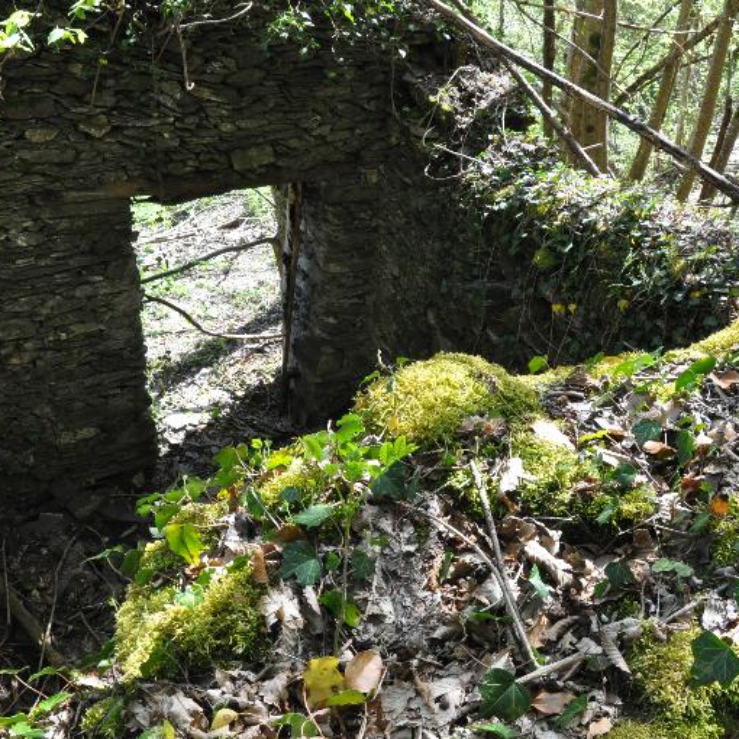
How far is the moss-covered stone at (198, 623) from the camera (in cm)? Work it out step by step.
Edge pixels: (113, 640), (260, 610)
Real span ≈ 31.9 cm
Span in the image = √((260 − 113)² + (640 − 610)²) = 150 px
Focal length ≈ 740 px
Depth = focal length × real span ÷ span in the image = 740 × 31.9 ÷ 150 = 157.4 cm
